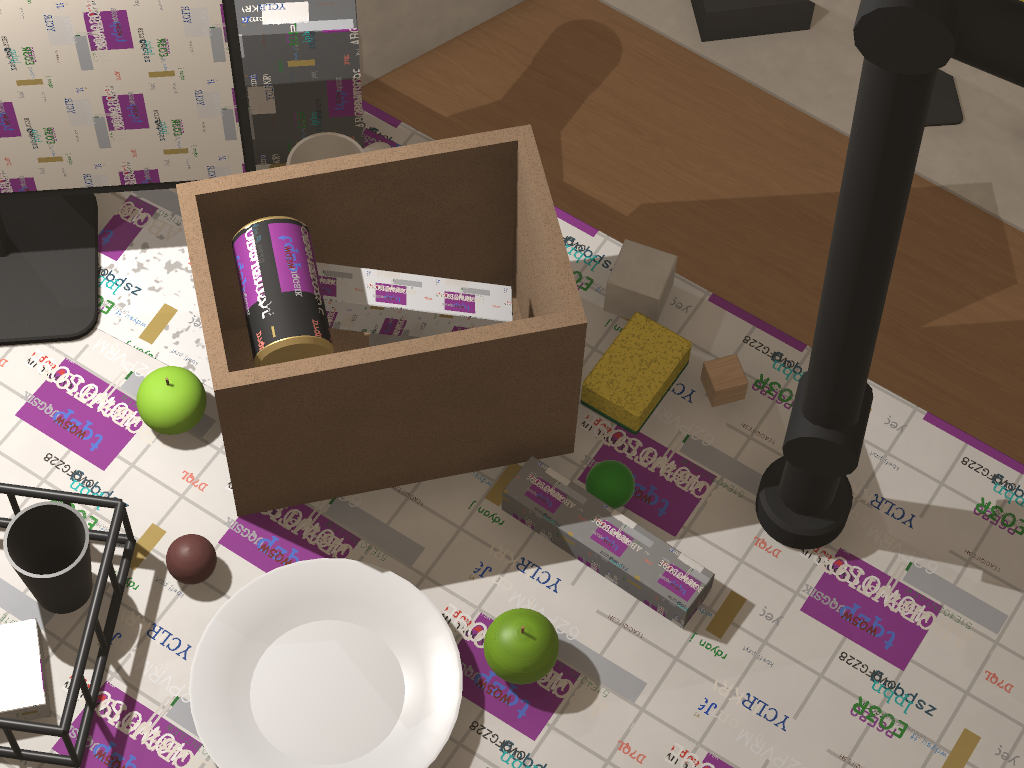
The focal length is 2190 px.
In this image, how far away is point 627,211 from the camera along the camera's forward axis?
3.164 metres

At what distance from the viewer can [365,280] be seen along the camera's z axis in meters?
1.876

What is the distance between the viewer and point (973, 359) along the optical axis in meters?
3.054

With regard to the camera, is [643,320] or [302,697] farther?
[643,320]

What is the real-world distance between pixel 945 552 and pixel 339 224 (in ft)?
1.954

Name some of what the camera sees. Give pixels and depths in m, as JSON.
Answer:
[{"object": "cup", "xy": [50, 551], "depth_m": 1.849}, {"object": "ball", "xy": [611, 483], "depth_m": 1.878}]

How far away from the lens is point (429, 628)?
1830mm

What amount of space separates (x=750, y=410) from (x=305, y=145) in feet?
1.531

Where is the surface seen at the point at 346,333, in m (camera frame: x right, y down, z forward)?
(-0.150, -0.046, 1.989)

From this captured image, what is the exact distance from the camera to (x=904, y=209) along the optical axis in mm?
1500

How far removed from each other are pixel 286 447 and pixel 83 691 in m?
0.256

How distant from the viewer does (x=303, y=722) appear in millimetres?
1802

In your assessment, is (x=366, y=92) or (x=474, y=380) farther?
(x=366, y=92)

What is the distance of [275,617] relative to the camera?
1.842 metres

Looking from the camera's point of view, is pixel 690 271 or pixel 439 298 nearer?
pixel 439 298

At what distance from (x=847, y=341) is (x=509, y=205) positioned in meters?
0.402

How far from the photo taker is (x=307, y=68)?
6.441 ft

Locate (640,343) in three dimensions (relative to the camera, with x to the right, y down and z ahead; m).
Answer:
(0.115, -0.036, 1.954)
